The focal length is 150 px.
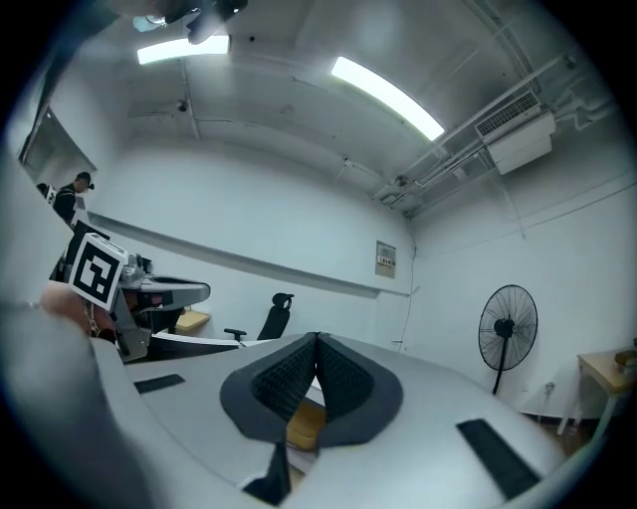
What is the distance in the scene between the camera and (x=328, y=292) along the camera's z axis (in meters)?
2.049

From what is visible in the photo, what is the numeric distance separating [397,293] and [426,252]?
939 mm

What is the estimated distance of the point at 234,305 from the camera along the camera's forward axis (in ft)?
5.198

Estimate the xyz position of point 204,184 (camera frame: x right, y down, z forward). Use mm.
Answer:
(-1531, -951, 1610)

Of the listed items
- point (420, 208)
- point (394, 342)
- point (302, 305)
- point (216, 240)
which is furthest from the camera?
point (420, 208)

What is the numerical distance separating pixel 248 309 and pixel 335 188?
7.175ft

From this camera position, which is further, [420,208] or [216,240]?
[420,208]

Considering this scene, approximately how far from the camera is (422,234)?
2.534 meters

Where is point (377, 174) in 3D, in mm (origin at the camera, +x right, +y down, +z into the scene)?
(921, -1259, 2078)

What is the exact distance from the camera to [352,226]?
2275mm

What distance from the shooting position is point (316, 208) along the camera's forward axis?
210.5cm

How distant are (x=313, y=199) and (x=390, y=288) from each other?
1.892m

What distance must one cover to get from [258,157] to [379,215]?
2246 millimetres

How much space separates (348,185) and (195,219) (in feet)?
7.767

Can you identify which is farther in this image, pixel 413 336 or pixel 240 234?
pixel 413 336

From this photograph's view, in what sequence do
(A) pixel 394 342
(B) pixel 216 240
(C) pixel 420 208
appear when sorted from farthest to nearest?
(C) pixel 420 208 > (A) pixel 394 342 > (B) pixel 216 240

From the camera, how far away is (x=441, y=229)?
2.164m

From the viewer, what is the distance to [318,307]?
1.954 meters

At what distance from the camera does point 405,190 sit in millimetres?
2258

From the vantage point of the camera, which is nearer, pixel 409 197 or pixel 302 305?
pixel 302 305

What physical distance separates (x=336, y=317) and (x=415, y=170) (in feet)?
8.710

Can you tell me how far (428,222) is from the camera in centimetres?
244.0

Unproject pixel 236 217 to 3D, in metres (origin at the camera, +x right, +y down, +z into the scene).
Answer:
(-1.022, -0.471, 1.694)
